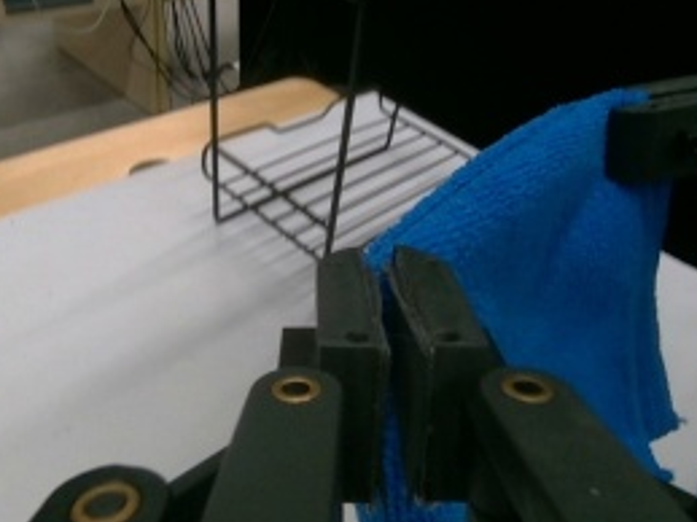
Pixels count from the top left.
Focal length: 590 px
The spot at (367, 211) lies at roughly 46.0 cm from the camera.
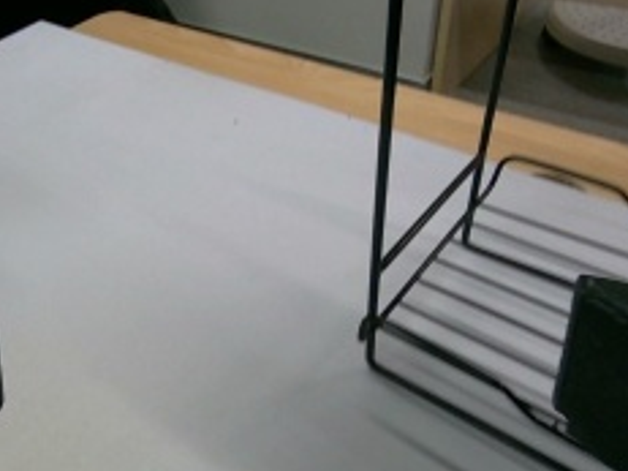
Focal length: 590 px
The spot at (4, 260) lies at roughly 35.2 cm from the camera.
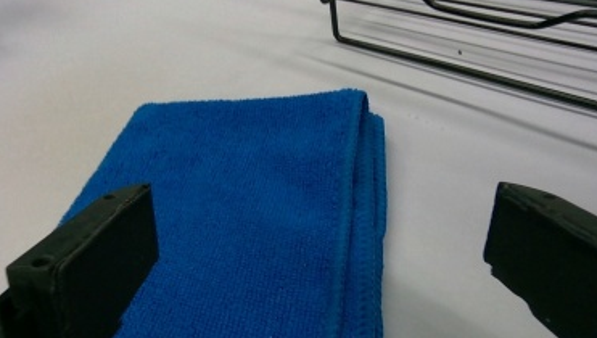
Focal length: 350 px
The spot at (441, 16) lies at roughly 25.7 cm from the camera.
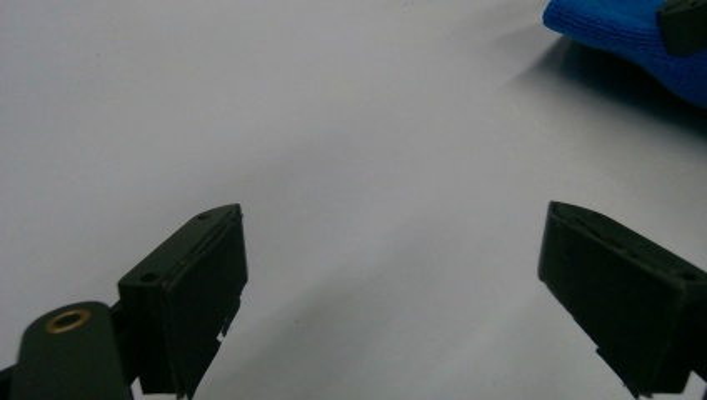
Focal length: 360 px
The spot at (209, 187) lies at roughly 16.8 cm from the camera.
